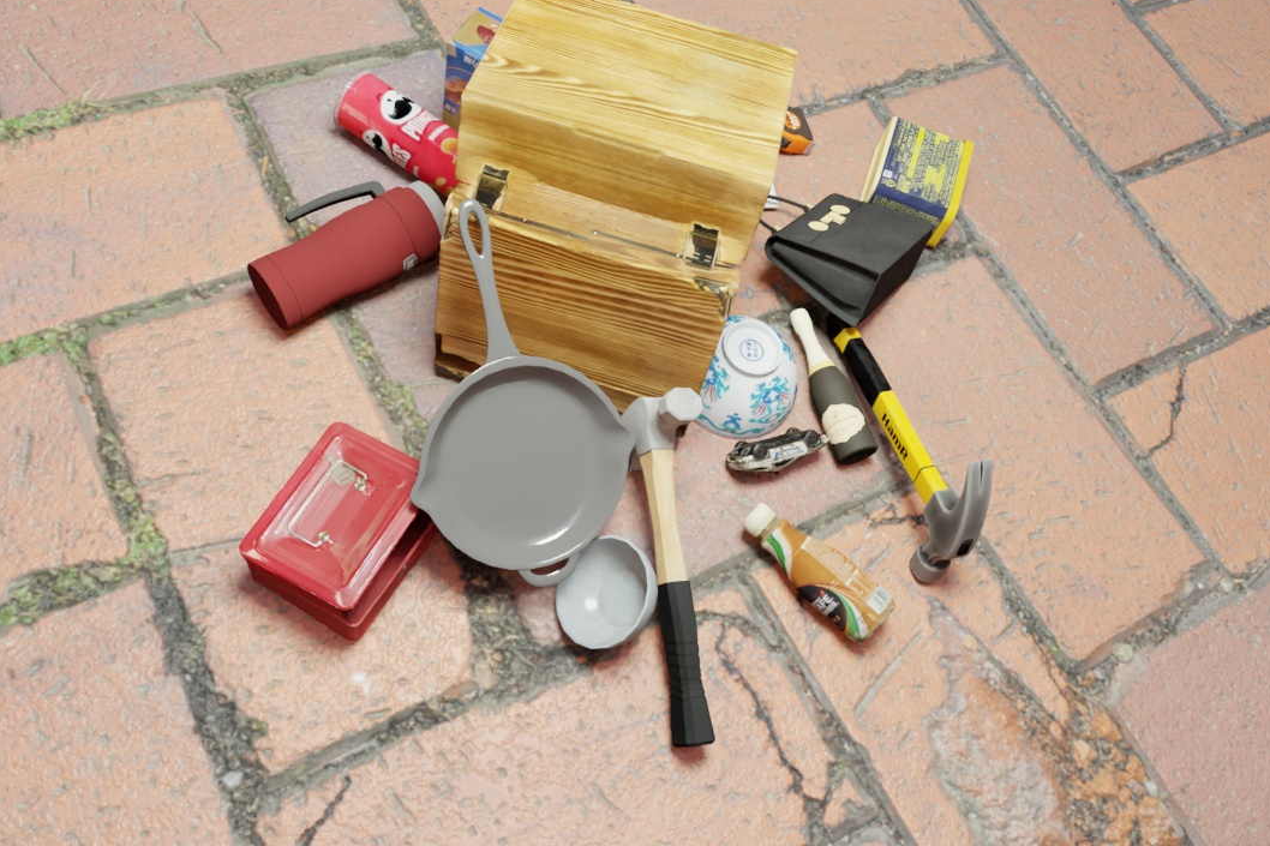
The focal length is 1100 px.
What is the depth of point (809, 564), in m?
1.071
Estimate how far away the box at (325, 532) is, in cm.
100.8
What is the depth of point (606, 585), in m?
1.015
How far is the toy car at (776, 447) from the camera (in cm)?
116.0
